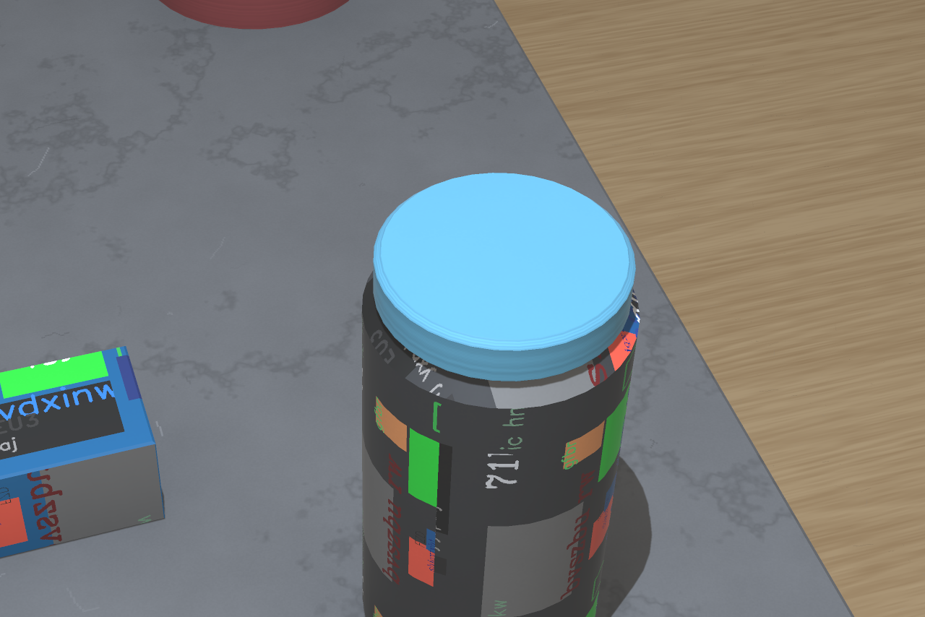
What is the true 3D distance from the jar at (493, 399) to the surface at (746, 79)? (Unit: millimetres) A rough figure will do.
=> ~1814 mm
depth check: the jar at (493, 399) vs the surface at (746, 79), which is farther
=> the surface at (746, 79)
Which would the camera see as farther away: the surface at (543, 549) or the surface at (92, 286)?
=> the surface at (92, 286)
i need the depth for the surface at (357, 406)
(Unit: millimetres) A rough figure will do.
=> ~628 mm
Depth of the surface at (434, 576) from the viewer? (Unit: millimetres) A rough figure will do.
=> ~502 mm
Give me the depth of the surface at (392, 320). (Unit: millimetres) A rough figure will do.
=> ~453 mm
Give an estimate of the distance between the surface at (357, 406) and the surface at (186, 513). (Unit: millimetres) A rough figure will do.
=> ~75 mm
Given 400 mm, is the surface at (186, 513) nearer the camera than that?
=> no
